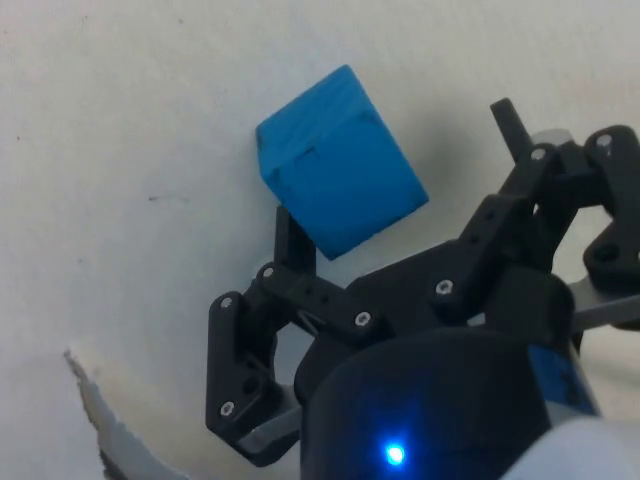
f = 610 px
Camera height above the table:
10 inches.
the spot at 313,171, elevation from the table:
2 inches.
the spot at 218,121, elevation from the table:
0 inches.
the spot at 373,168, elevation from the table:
2 inches.
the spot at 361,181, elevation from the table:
2 inches.
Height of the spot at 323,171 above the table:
2 inches.
